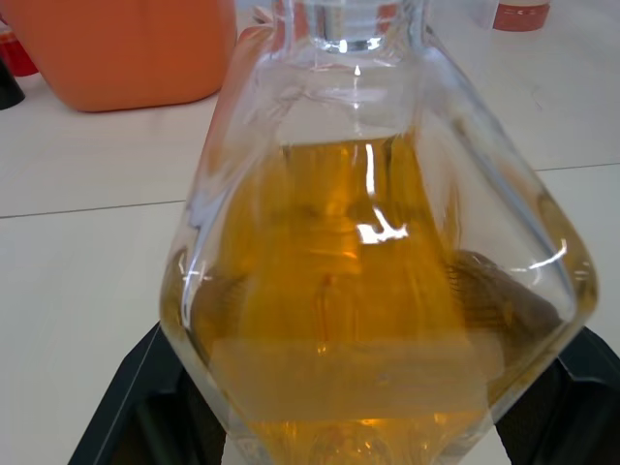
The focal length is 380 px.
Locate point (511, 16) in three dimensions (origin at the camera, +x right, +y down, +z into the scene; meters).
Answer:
(0.212, -0.225, 0.397)

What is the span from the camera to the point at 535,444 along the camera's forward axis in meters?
0.063

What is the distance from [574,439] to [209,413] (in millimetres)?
57

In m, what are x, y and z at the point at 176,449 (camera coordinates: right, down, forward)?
(-0.021, 0.035, 0.061)

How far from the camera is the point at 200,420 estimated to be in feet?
0.202

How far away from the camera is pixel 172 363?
6.1 centimetres

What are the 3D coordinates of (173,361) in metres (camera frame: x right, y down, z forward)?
(-0.021, 0.021, 0.061)

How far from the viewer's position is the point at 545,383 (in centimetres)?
6.0

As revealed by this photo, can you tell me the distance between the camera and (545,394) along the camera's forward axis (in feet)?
0.199

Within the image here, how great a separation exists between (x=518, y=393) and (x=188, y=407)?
0.055 m

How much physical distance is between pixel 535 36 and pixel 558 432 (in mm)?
456

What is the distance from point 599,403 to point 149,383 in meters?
0.067

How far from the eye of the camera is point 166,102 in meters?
0.318

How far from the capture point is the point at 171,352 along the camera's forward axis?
6.3 cm

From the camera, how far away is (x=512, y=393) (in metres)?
0.064

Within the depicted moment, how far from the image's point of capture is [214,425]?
64 millimetres
